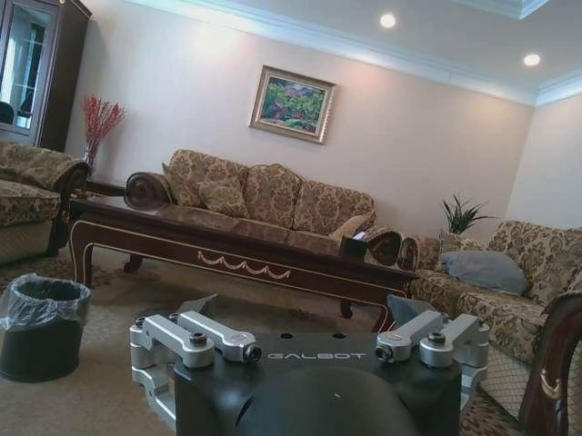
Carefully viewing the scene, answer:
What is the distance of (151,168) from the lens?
3719 mm

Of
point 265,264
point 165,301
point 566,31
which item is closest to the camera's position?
point 265,264

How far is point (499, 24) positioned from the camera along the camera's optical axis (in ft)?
9.712

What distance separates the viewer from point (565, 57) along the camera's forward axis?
3257 millimetres

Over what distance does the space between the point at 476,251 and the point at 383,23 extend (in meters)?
2.331

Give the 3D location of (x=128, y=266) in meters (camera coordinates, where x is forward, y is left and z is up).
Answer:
(2.426, 1.081, -0.313)

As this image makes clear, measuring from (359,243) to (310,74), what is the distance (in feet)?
8.199

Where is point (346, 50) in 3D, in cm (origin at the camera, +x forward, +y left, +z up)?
(378.8, -64.2, 182.6)

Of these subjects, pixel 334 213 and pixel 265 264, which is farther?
pixel 334 213

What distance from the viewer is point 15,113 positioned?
329.8 centimetres

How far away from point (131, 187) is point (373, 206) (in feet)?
7.426

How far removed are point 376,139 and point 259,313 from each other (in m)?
2.495

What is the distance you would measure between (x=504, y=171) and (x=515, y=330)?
9.904 feet

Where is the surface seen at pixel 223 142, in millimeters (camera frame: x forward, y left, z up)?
(3785, 675, 838)

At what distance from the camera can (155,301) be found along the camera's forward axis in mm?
2022

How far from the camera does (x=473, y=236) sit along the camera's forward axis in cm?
390.4

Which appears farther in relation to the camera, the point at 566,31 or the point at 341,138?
the point at 341,138

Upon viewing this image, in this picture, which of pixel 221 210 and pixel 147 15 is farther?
pixel 147 15

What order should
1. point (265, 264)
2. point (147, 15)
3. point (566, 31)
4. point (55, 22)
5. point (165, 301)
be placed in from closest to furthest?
point (265, 264), point (165, 301), point (566, 31), point (55, 22), point (147, 15)

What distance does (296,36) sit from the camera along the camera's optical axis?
374.6 centimetres

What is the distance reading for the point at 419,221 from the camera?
396.5 centimetres

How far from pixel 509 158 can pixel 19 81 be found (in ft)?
16.635

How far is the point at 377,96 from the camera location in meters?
3.845
